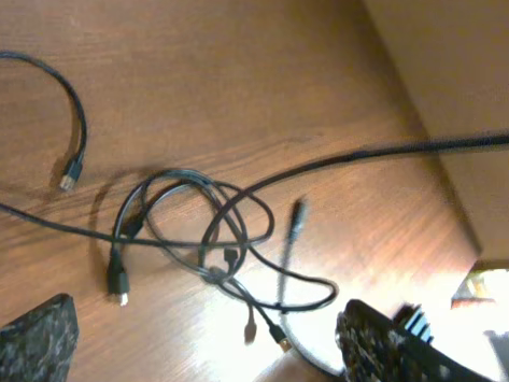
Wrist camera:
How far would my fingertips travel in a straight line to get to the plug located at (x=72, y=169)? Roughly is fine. 29 cm
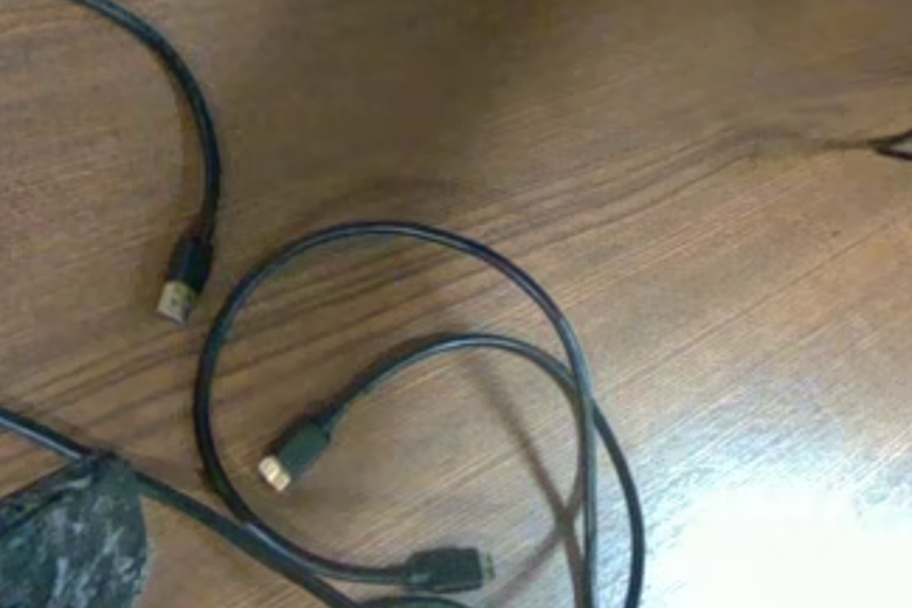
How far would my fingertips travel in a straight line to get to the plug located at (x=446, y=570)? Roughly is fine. 29 cm
